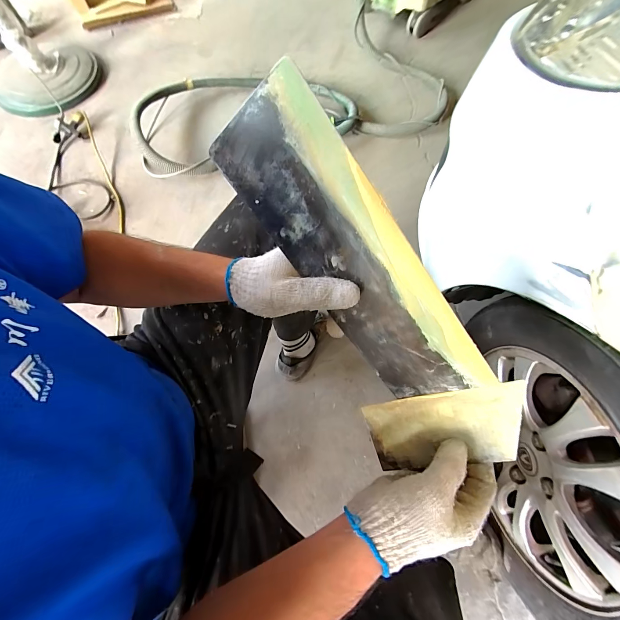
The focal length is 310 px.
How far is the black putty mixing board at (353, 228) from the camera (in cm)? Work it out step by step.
Edge pixels: (252, 92), (450, 392)
True size ~ 28.9 cm
Size in the image = sqrt((450 - 252)**2 + (392 - 92)**2) = 359 px
Distance = focal length * true size / size in the image = 310 * 28.9 / 359 = 25.0 cm
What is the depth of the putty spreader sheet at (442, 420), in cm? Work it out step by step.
Edge pixels: (369, 433), (522, 416)
True size ~ 14.6 cm
Size in the image = sqrt((522 - 369)**2 + (433 - 416)**2) = 154 px
Distance = focal length * true size / size in the image = 310 * 14.6 / 154 = 29.4 cm
